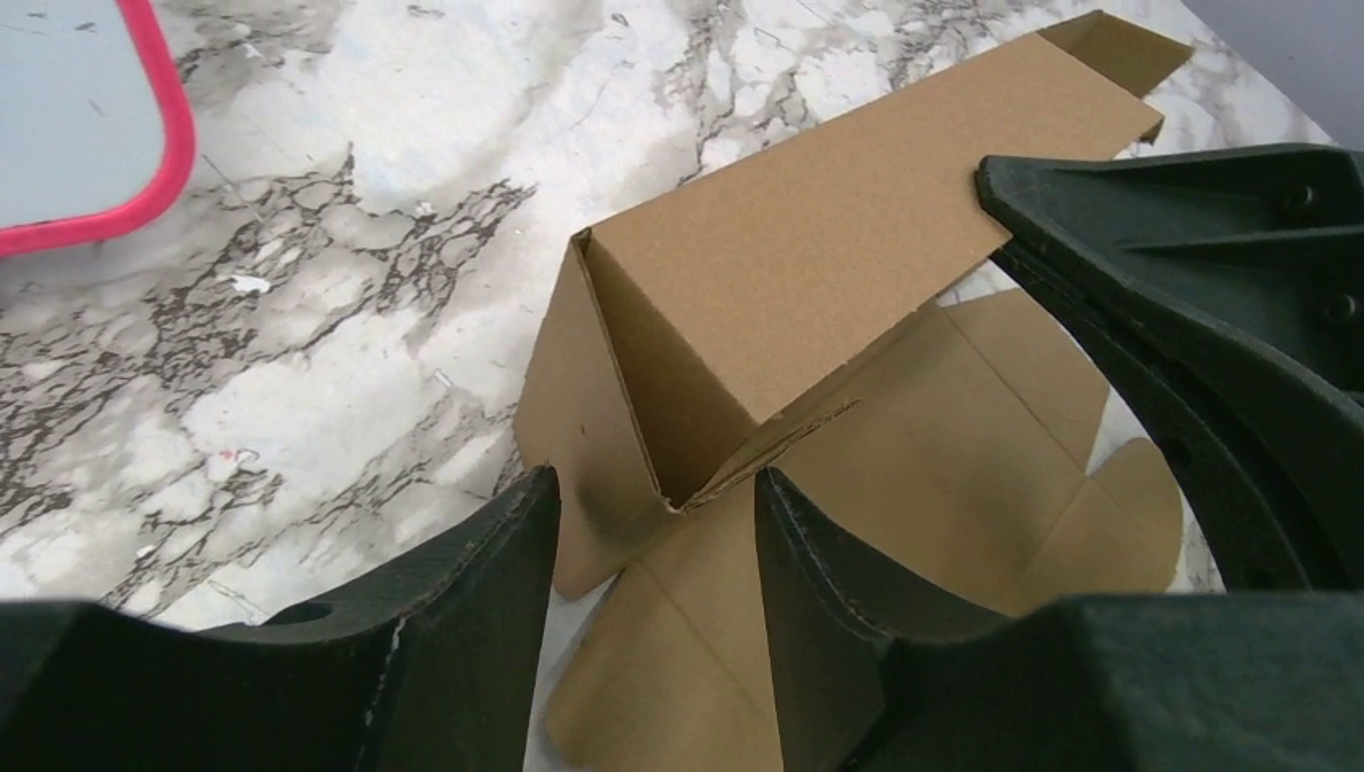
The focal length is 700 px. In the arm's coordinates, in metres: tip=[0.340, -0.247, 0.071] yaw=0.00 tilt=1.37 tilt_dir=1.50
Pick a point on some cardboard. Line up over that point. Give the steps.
Cardboard: at (735, 293)
Spot straight below the gripper: (654, 482)
Error right in the picture ≈ 0.003 m
Error up in the picture ≈ 0.024 m
Picture right, in the arm's axes = (cos(yaw), sin(yaw)) = (cos(0.00), sin(0.00)) = (1.000, 0.000)
Picture up, in the arm's axes = (-sin(yaw), cos(yaw)) = (0.000, 1.000)
Move = error right * picture right + error up * picture up = 0.003 * (1.000, 0.000) + 0.024 * (0.000, 1.000) = (0.003, 0.024) m
Target = tip + move = (0.340, -0.247) + (0.003, 0.024) = (0.343, -0.223) m
Distance to move = sqrt(0.003^2 + 0.024^2) = 0.024 m
Lined up already (within 0.02 m)? 0.024 >= 0.02, so no
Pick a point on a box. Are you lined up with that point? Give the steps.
Box: at (750, 344)
Spot straight below the gripper: (654, 482)
Error right in the picture ≈ 0.005 m
Error up in the picture ≈ 0.012 m
Picture right, in the arm's axes = (cos(yaw), sin(yaw)) = (cos(0.00), sin(0.00)) = (1.000, 0.000)
Picture up, in the arm's axes = (-sin(yaw), cos(yaw)) = (0.000, 1.000)
Move = error right * picture right + error up * picture up = 0.005 * (1.000, 0.000) + 0.012 * (0.000, 1.000) = (0.005, 0.012) m
Target = tip + move = (0.340, -0.247) + (0.005, 0.012) = (0.345, -0.235) m
Distance to move = sqrt(0.005^2 + 0.012^2) = 0.013 m
Lined up (within 0.02 m)? 0.013 < 0.02, so yes
